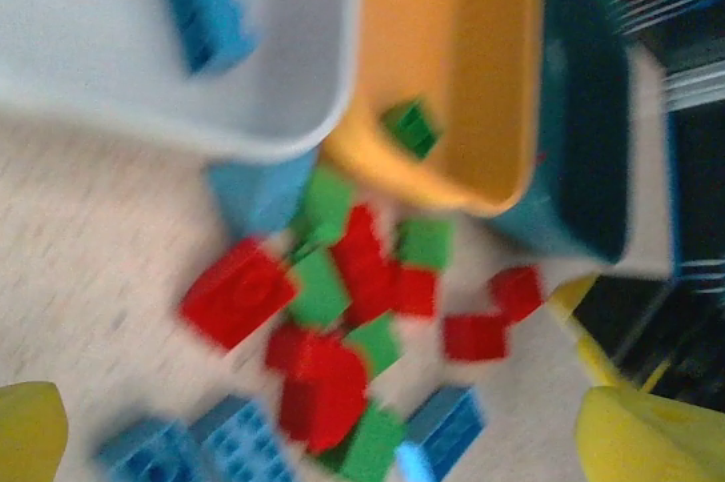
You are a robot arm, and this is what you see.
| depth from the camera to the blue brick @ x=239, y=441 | 9 inches |
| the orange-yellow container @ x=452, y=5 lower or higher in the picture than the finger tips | Higher |
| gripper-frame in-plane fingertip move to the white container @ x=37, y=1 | Left by 5 inches, up by 2 inches |
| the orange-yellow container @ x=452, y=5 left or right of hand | Right |
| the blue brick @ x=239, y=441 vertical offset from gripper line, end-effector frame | Down by 5 inches |
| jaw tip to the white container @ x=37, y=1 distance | 8 inches |
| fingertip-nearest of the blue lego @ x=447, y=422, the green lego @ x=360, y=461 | The green lego |
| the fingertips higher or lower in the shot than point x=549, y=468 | Higher |
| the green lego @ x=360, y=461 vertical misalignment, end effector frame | Down by 6 inches |
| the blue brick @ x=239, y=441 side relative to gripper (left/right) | Left |
